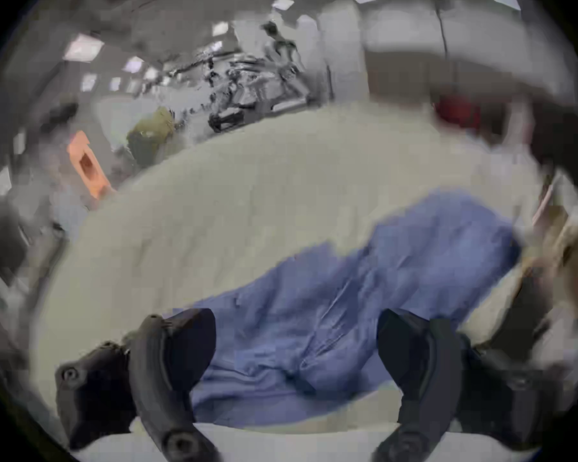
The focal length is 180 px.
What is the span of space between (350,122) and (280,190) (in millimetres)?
534

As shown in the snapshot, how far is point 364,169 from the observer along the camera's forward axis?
1.178 ft

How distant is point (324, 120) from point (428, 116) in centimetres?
50.4

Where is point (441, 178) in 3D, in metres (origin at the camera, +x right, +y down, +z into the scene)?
(0.347, -0.119, 0.310)

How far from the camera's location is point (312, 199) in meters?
0.312

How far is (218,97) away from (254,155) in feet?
11.475

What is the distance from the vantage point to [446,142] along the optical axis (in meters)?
0.440

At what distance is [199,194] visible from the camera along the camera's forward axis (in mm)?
396

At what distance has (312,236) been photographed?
0.253 meters

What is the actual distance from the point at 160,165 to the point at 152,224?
0.600 meters

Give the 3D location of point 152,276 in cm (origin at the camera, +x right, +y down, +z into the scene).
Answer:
(-22.0, 7.5, 23.7)

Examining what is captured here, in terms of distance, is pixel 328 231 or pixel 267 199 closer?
pixel 328 231

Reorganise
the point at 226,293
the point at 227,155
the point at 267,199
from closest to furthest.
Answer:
1. the point at 226,293
2. the point at 267,199
3. the point at 227,155

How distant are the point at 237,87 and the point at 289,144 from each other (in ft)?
15.441

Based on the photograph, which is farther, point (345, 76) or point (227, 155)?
point (345, 76)

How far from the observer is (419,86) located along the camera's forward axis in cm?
57.1

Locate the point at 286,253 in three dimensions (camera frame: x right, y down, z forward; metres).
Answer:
(-0.003, 0.030, 0.240)

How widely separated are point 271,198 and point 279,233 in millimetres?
91

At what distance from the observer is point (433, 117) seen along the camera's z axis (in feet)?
1.764

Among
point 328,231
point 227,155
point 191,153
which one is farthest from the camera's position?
point 191,153

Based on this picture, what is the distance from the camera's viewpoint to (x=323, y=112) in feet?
2.761

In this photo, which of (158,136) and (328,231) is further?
(158,136)

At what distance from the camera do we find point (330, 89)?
8.705ft
